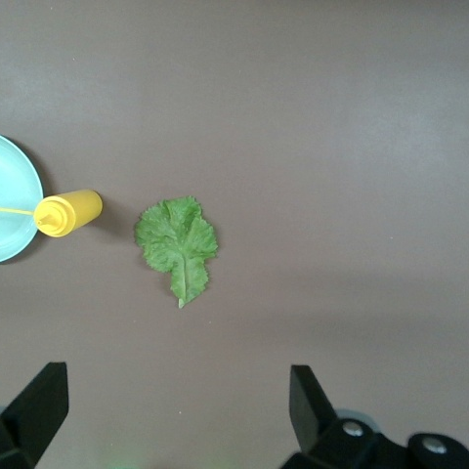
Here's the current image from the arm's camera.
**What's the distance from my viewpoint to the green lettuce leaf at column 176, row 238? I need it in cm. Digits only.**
57.3

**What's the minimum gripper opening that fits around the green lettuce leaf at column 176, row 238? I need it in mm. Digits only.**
112

